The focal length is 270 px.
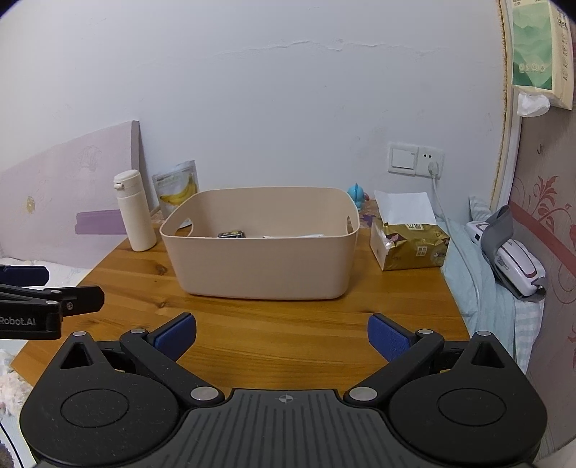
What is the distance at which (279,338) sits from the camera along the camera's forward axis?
34.7 cm

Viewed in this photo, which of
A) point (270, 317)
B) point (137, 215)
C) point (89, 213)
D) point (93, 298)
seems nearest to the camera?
point (93, 298)

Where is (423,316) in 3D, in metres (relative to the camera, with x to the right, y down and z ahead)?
(0.209, 0.096, 0.362)

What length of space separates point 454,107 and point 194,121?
2.541 feet

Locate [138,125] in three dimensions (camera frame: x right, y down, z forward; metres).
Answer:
(-0.491, -0.424, 0.724)

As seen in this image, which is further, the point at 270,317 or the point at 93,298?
the point at 270,317

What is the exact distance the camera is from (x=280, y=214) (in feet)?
1.737

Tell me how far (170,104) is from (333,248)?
0.710 meters

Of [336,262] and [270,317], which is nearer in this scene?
[336,262]

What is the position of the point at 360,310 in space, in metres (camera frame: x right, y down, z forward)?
(0.111, 0.085, 0.385)

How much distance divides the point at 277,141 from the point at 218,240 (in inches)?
19.46

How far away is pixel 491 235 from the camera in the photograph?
1.601 ft

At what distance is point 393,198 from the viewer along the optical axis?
50.1 cm

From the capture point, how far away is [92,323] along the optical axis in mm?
358

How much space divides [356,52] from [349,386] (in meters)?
0.753

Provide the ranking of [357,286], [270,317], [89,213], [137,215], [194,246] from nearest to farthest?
[194,246]
[270,317]
[357,286]
[137,215]
[89,213]

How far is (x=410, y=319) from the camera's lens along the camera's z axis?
360 mm

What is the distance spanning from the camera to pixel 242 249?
342 mm

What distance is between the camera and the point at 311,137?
0.705 m

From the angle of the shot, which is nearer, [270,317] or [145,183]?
[270,317]

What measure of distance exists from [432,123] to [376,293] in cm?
55.5

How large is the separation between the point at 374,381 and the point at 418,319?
348 millimetres

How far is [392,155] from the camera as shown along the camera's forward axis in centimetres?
69.3
